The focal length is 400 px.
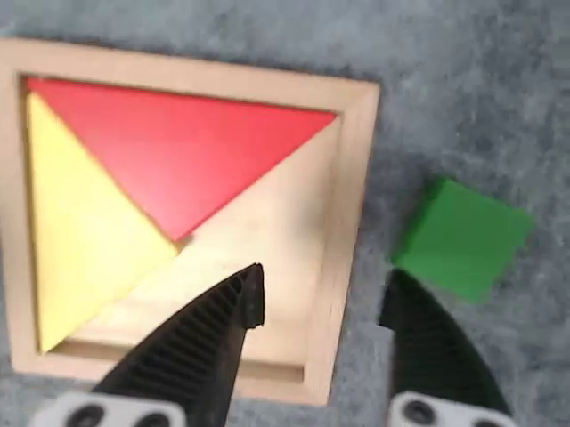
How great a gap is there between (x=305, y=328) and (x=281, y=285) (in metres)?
0.020

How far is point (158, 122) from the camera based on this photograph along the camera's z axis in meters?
0.144

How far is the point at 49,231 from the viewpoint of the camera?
0.516 ft

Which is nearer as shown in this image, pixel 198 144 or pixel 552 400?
pixel 198 144

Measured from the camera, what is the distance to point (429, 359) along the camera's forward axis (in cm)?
8.7

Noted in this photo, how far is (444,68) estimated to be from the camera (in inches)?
5.58

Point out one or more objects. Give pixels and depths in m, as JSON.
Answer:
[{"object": "tray", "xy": [354, 178], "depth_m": 0.147}, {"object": "green square", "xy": [463, 238], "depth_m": 0.147}]

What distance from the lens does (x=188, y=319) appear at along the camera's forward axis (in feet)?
0.331

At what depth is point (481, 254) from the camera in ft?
0.485

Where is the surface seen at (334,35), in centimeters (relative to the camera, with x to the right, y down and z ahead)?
(1.9, -6.0, 14.0)

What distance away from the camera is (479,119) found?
146 millimetres

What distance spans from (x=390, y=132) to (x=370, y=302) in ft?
0.222

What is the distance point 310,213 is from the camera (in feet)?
0.505

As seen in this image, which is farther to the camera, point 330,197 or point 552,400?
point 552,400

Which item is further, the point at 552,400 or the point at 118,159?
the point at 552,400

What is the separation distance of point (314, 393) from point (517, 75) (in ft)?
0.467

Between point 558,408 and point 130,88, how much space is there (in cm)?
21.9

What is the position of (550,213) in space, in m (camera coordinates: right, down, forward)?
(0.102, 0.002, 0.154)
